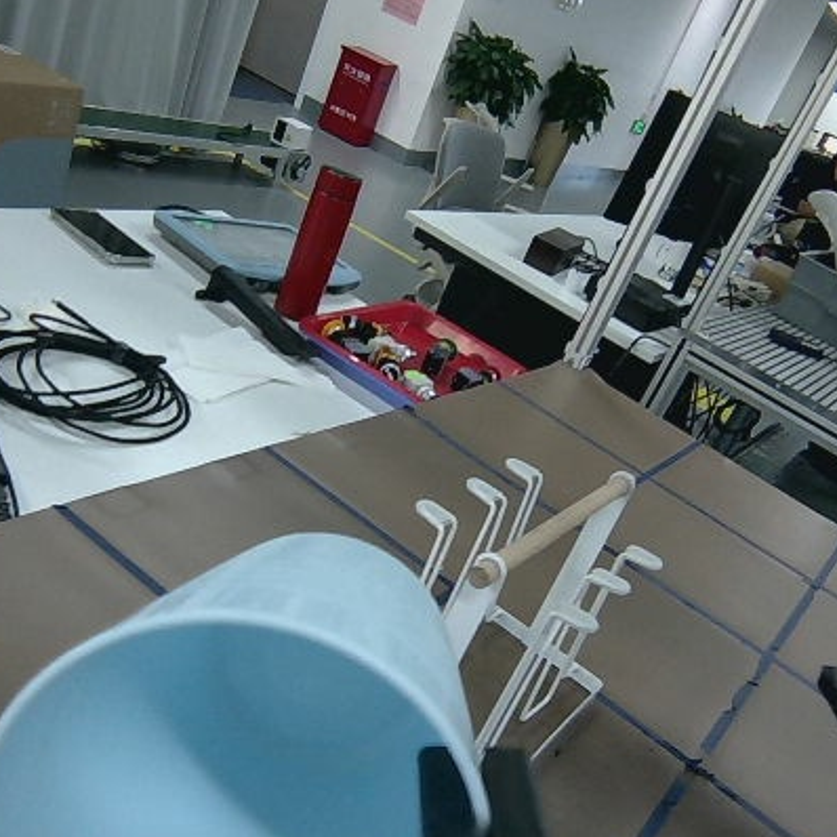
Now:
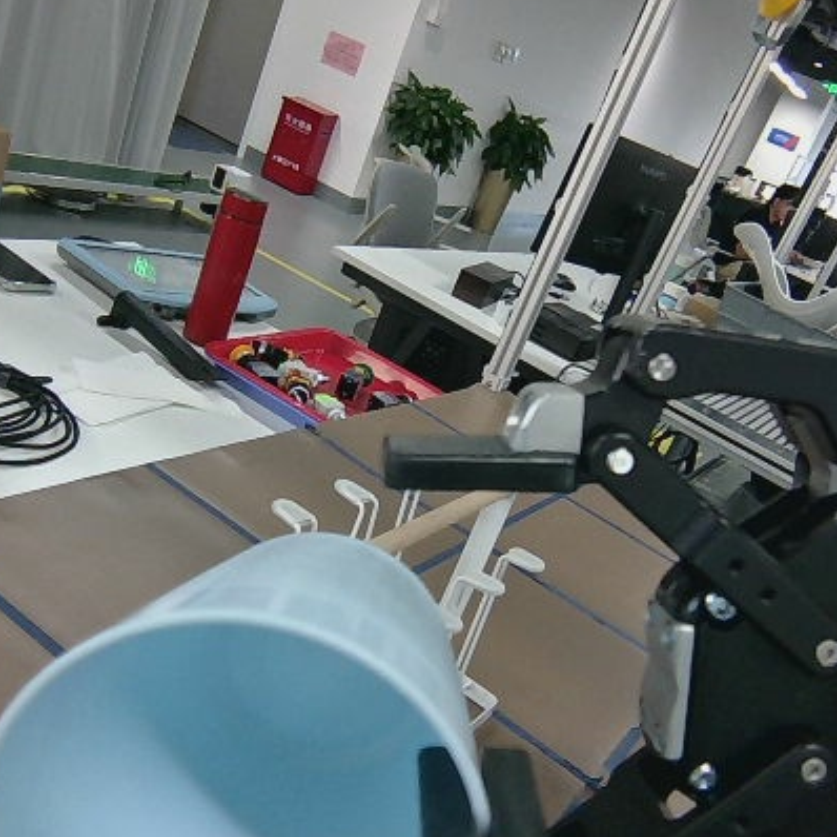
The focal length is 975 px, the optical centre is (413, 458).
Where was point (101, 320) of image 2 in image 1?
[200, 294]
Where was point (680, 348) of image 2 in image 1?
moved
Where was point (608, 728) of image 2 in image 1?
[705, 711]
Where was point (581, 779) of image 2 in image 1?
[681, 760]
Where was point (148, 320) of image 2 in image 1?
[244, 295]
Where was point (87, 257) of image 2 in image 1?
[182, 229]
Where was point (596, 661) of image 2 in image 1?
[691, 646]
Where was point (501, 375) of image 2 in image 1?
[584, 352]
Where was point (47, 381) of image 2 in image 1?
[160, 361]
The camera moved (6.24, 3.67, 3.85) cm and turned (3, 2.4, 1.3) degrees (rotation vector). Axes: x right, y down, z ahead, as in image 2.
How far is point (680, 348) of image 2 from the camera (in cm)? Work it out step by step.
Same point in image 1: it moved, so can't triangulate
Depth by eye: about 18.2 cm
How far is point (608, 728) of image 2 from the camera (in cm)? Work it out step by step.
Same point in image 1: (705, 711)
Lens distortion: small
With the camera's turn undone = (705, 711) rotated by (-3, -2.4, -1.3) degrees = (671, 757)
Parallax in x = 671 - 608 = 63 px
Pixels from centre = 671 - 413 = 258 px
Depth = (focal length * move right - pixels from centre * move ahead) / parallax = (975 * 6.24 - 258 * 3.85) / 63 = (6084 - 993.3) / 63 = 5090.7 / 63 = 80.8 cm
